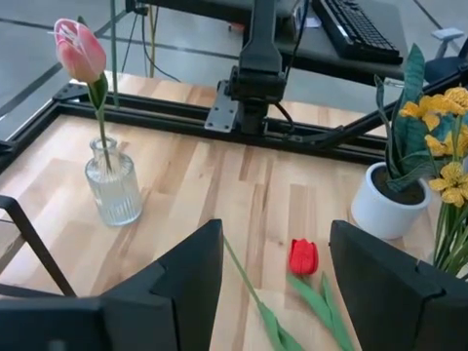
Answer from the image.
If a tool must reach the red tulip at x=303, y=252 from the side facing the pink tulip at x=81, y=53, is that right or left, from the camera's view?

Left

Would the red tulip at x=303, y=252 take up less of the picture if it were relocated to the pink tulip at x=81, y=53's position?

No

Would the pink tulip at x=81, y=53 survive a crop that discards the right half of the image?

Yes

